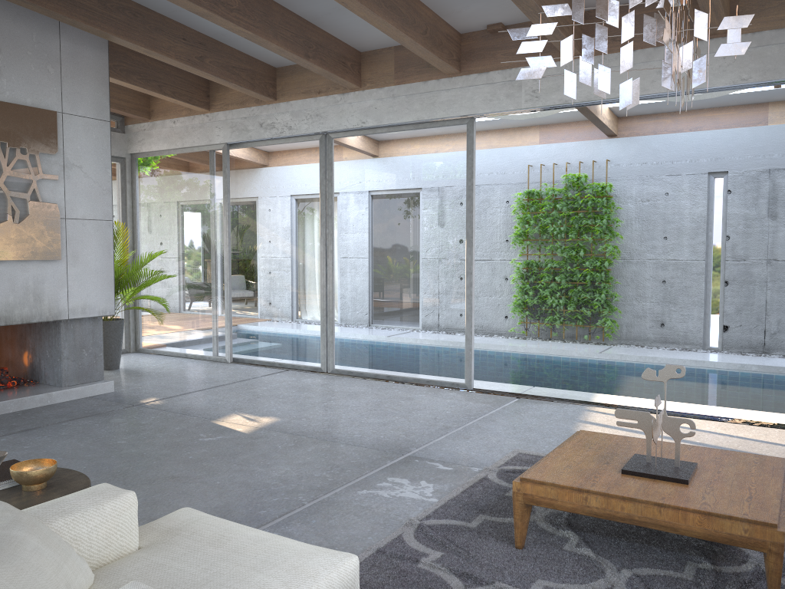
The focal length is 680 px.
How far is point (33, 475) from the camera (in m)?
2.75
